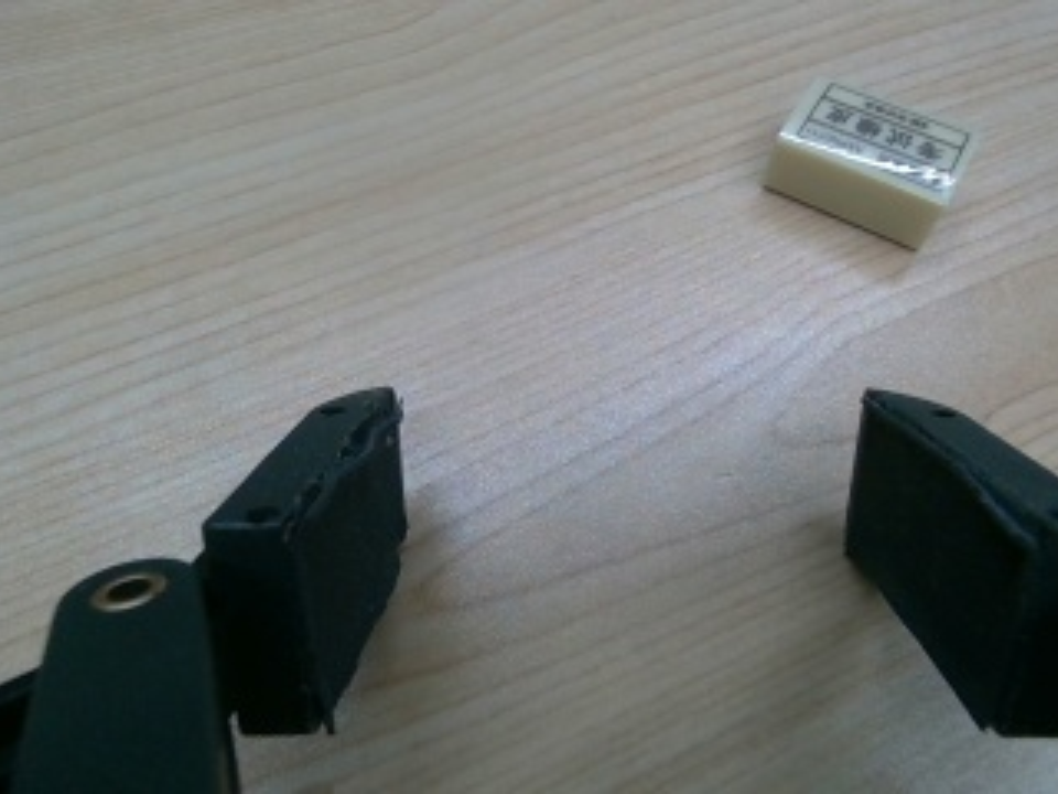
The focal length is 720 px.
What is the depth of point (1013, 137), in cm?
14.9
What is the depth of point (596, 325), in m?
0.126
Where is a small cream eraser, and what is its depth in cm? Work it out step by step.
Pixel: (871, 157)
Endpoints: (784, 123), (952, 193)
Size in the image = √((952 − 784)² + (193 − 123)²) = 182 px
Physical size ≈ 3.2 cm
Distance = focal length × physical size ÷ size in the image = 720 × 3.2 ÷ 182 = 12.7 cm
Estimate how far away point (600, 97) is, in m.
0.155
